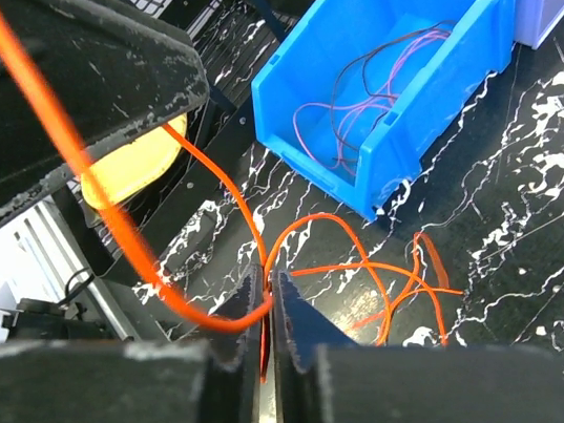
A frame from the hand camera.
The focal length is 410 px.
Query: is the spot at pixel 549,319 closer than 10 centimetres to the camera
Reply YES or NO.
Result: NO.
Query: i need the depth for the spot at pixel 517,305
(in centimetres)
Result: 33.8 centimetres.
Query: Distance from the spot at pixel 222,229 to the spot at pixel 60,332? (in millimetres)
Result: 214 millimetres.
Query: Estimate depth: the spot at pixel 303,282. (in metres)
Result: 0.429 metres.
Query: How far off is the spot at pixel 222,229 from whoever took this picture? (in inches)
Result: 19.7 inches.
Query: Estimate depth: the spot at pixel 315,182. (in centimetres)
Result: 41.8 centimetres.
